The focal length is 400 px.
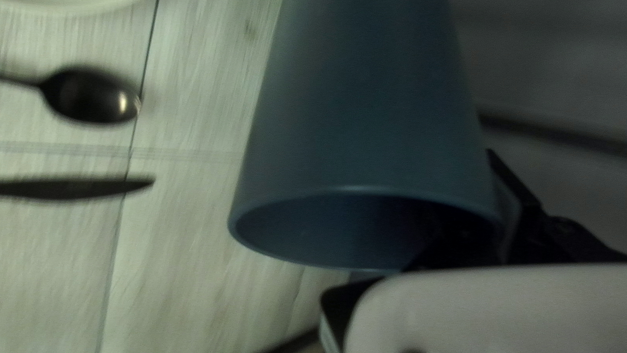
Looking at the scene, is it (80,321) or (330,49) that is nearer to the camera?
(330,49)

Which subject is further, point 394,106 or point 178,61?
point 178,61

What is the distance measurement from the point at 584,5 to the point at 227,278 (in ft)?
2.020

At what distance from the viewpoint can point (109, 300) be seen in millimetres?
343

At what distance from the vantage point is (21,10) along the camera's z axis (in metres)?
0.230

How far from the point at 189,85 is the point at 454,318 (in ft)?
1.057

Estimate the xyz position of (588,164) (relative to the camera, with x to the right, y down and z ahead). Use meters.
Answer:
(0.380, -0.017, 0.573)

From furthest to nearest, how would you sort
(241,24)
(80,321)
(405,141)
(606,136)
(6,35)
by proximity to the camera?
(606,136) > (241,24) > (80,321) > (6,35) > (405,141)

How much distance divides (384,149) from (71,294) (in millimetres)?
318

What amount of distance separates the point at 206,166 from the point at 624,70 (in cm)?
56.2

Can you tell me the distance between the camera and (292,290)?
613mm

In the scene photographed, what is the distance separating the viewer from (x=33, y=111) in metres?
0.252

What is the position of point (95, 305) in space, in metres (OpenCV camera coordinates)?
(-0.183, 0.108, 0.332)

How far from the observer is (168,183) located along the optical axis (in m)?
0.360

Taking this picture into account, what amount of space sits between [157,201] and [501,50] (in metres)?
0.568

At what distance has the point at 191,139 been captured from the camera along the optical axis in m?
0.367

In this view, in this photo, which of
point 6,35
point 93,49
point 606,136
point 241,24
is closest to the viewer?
point 6,35

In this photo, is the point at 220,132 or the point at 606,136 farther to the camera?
the point at 606,136

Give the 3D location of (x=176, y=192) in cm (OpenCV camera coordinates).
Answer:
(-12.7, 1.5, 37.1)

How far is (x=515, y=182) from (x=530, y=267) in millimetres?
73

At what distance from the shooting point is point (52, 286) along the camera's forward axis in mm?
297

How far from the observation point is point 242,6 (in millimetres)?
374

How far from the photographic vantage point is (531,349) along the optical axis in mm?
70
